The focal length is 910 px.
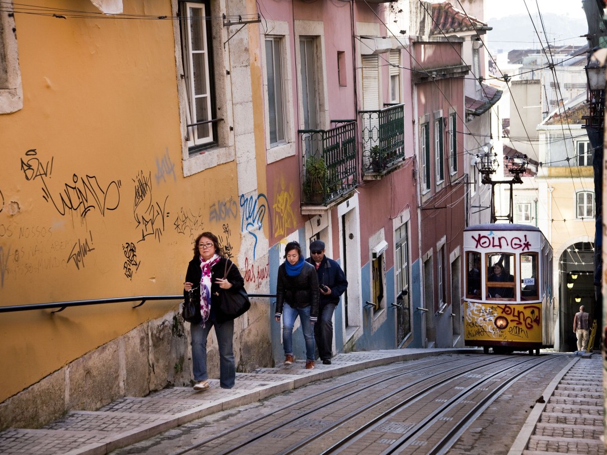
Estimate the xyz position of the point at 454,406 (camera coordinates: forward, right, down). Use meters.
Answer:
(8.85, 1.47, 1.75)

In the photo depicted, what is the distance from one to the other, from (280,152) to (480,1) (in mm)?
25541

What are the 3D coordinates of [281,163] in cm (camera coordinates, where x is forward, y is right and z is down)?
(1305, -32, -92)

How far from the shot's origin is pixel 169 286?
9099 mm

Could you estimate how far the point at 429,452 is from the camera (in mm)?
6722

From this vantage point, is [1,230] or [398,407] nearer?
[1,230]

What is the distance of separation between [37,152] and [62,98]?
0.61 m

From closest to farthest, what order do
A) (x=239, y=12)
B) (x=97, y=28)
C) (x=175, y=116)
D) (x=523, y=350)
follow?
(x=97, y=28), (x=175, y=116), (x=239, y=12), (x=523, y=350)

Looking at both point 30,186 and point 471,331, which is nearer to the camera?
point 30,186

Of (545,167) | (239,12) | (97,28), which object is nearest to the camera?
(97,28)

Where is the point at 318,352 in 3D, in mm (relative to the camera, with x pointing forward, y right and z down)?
(12413, 203, 1710)

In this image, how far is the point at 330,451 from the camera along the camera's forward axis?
670cm

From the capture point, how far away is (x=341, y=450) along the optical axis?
6.75m

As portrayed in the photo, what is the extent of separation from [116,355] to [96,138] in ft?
6.12

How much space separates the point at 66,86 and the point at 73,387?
237cm

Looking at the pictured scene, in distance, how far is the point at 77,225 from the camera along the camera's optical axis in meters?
7.30

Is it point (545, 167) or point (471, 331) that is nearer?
point (471, 331)

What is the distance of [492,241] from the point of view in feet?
64.2

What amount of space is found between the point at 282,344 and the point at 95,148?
19.1 ft

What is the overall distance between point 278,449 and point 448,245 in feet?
67.3

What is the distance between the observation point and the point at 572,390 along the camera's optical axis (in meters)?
10.3

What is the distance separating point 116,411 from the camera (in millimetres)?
7417

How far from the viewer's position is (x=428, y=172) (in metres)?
23.7
